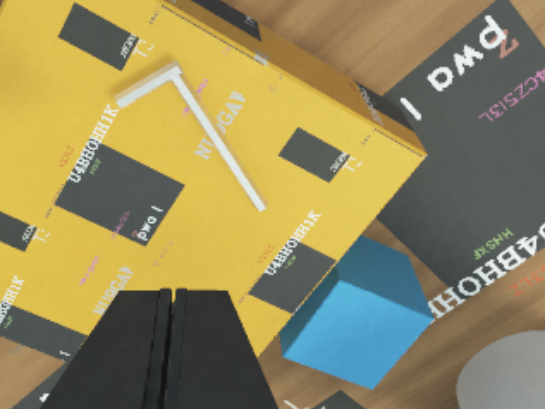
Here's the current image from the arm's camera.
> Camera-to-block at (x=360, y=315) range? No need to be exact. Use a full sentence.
The camera's distance to the block at (x=360, y=315) comes out to 193mm.
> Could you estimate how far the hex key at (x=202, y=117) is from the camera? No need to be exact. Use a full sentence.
The scene depth at the hex key at (x=202, y=117) is 156mm.
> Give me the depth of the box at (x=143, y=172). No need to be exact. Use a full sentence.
The box at (x=143, y=172) lies at roughly 166mm from the camera.
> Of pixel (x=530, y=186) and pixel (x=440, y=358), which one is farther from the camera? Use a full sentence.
Given pixel (x=440, y=358) and pixel (x=530, y=186), the farther one from the lens is pixel (x=440, y=358).
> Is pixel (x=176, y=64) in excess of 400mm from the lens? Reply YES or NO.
NO
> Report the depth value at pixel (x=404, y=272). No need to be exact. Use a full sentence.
Seen from the camera, pixel (x=404, y=272) lies at a depth of 211mm.
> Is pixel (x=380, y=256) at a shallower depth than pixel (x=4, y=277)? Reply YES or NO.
NO
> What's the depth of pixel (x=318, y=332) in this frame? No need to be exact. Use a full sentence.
The range from the camera to pixel (x=318, y=332) is 195mm.
